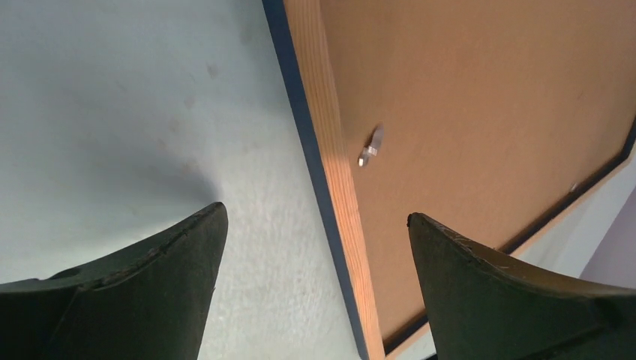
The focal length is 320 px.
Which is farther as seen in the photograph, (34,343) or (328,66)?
(328,66)

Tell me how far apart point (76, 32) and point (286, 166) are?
9.7 centimetres

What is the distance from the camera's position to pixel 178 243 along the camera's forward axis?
0.10 metres

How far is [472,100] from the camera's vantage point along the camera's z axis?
20.8 centimetres

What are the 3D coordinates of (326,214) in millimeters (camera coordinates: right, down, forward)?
(4, 19, 185)

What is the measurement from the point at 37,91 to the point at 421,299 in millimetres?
292

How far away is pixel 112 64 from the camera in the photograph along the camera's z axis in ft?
0.36

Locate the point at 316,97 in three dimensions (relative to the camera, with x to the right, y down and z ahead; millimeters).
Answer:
(-1, -38, 143)

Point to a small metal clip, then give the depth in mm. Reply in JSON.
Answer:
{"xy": [371, 145], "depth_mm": 176}

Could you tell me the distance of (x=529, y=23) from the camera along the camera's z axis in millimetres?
207

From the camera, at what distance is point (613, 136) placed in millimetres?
374

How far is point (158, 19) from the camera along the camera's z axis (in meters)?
0.11

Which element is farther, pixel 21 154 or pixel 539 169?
pixel 539 169

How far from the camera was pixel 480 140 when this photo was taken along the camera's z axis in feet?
0.76

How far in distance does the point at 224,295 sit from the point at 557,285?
15.9 cm

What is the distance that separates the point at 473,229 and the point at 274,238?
191 millimetres

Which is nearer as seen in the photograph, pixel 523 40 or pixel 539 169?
pixel 523 40

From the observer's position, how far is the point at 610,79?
0.30 meters
